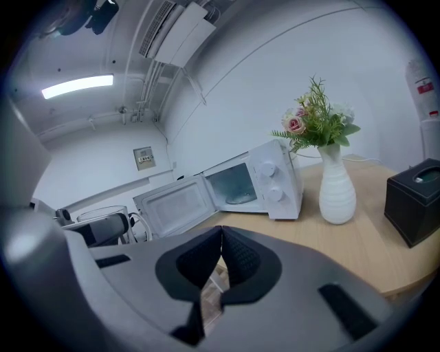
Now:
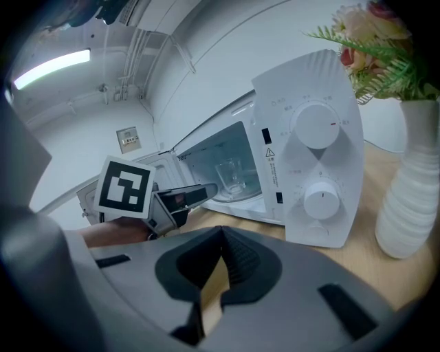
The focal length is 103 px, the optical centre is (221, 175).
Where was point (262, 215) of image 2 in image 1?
[257, 208]
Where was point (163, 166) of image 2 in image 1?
[196, 183]
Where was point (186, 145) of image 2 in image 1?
[212, 171]
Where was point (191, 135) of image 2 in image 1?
[217, 166]
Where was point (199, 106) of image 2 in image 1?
[209, 133]
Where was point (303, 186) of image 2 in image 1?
[268, 189]
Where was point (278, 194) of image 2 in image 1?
[262, 195]
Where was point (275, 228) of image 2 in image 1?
[266, 216]
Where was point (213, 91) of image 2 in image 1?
[222, 121]
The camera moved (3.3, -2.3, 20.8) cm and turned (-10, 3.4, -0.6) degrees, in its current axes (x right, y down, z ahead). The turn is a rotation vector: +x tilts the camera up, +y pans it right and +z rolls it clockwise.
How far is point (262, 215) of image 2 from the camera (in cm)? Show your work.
Same point in image 1: (257, 208)
Lens distortion: small
Without the rotation = (257, 208) rotated by (10, -3.4, 0.6) degrees = (249, 189)
Parallax in y = 189 - 215 = -26 px
Pixels from centre = 189 - 175 = 14 px
Depth = (focal length · move down - pixels from centre · move ahead) / parallax = (103 · (-2.3) - 14 · 20.8) / (-26) = (-236.9 - 291.2) / (-26) = -528.1 / (-26) = 20.3 cm
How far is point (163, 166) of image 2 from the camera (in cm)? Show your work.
Same point in image 1: (196, 183)
Lens distortion: too large to triangulate
Estimated depth ≈ 33.7 cm
